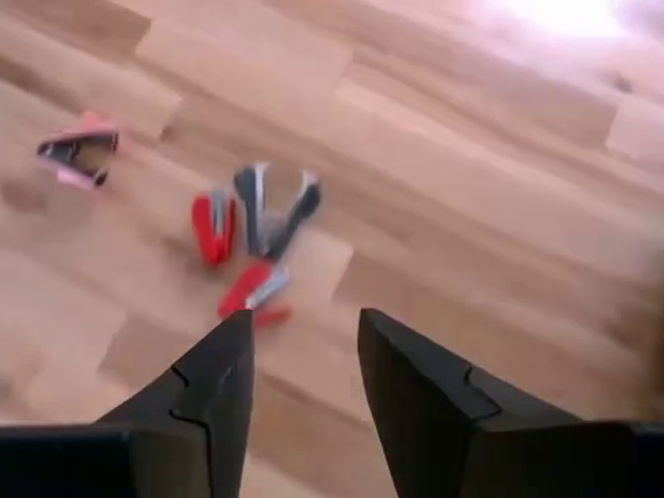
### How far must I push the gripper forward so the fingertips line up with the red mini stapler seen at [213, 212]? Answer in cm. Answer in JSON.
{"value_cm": 16}

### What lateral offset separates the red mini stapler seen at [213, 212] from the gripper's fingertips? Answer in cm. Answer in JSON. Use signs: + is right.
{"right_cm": -4}

